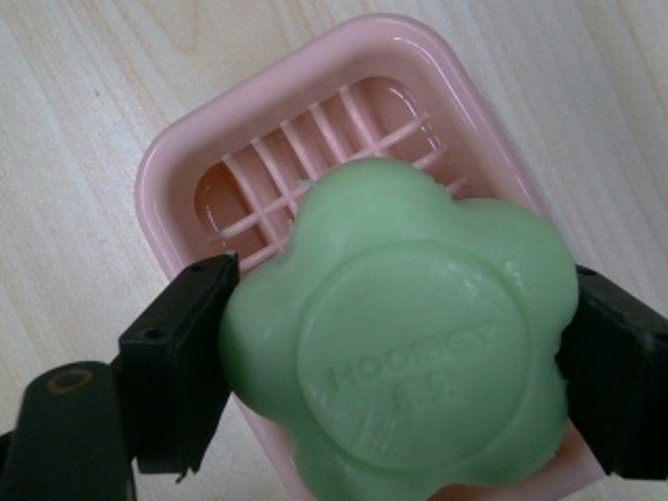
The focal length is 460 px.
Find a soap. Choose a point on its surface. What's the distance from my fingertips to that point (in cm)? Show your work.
Where the fingertips would meet: pixel (375, 276), depth: about 11.2 cm
Soap: pixel (391, 328), depth: about 6.8 cm
Forward = object depth - fingertip depth = 6.8 - 11.2 = -4.4 cm
Right of the fingertips: about -0.1 cm
Down from the fingertips: about 0.5 cm
Distance = sqrt(forward^2 + right^2 + down^2) = sqrt((-4.4)^2 + (-0.1)^2 + 0.5^2) = 4.4 cm
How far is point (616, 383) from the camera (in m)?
0.069
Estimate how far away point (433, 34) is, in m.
0.105
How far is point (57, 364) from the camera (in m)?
0.144
